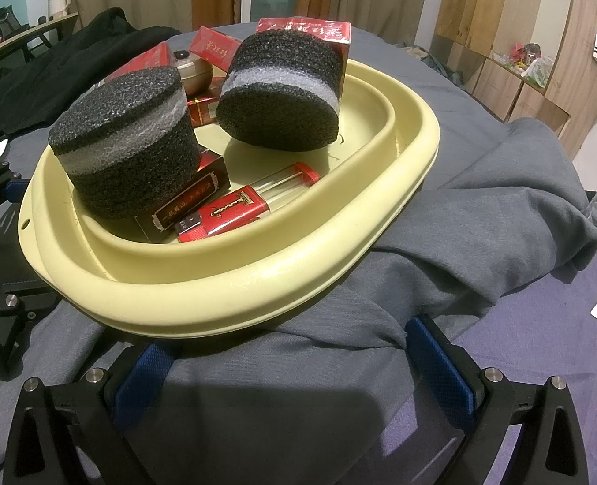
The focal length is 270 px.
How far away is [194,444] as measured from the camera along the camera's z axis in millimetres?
70

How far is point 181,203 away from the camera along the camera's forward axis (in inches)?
4.33

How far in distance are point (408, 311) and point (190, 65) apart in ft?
0.68

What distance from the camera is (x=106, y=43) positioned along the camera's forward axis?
0.35 m

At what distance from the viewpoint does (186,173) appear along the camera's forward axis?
0.10 meters

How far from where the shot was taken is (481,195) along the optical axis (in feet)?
0.41

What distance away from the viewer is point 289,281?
7.2cm

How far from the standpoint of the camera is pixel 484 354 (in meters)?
0.11

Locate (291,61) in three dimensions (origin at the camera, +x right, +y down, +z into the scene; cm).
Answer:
(-0.2, -7.9, 10.1)

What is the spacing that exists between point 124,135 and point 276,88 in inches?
2.47

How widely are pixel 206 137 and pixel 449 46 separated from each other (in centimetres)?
226.0

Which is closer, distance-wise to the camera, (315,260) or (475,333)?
(315,260)

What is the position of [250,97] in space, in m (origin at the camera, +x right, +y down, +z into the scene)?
(-0.020, -0.062, 0.104)

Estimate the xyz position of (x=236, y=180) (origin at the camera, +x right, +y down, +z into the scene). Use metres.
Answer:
(-0.034, -0.034, 0.146)

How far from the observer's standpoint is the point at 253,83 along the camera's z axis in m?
0.10

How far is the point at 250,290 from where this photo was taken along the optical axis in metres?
0.07

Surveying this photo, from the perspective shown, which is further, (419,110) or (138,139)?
(419,110)

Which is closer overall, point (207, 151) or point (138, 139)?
point (138, 139)

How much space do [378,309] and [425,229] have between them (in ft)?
0.14

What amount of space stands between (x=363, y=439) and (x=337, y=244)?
73mm

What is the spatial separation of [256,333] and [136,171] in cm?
7.6
